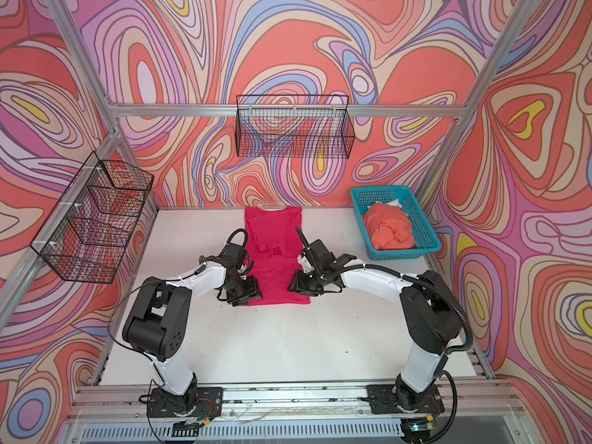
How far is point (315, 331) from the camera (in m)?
0.880
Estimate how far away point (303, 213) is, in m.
1.224
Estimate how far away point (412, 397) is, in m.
0.649
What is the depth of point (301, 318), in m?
0.912
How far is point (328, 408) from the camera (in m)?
0.740
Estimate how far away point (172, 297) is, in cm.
48.8
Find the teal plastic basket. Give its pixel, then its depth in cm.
(361, 198), 120.6 cm
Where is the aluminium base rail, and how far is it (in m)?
(333, 413), 0.732 m
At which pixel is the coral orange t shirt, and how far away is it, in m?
(389, 228), 1.071 m
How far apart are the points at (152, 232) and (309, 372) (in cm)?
83.5
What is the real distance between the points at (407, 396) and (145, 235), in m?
1.108
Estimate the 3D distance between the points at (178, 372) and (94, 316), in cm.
45.2
